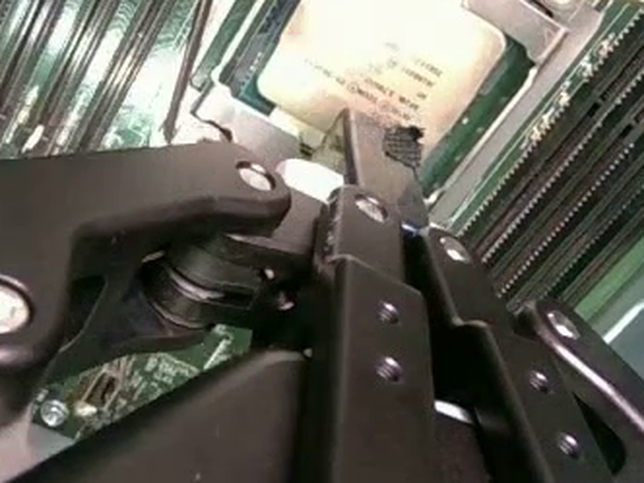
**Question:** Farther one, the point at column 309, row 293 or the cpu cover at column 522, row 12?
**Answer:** The cpu cover at column 522, row 12

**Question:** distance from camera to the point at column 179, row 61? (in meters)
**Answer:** Approx. 0.167 meters

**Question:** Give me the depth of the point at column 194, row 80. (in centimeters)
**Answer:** Approx. 16.9 centimeters

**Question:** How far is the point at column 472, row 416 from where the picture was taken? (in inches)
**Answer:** Approx. 3.8 inches

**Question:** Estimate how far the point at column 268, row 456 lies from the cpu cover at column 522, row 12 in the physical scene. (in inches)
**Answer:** Approx. 4.6 inches

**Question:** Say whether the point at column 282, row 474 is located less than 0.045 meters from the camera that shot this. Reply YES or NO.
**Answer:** NO

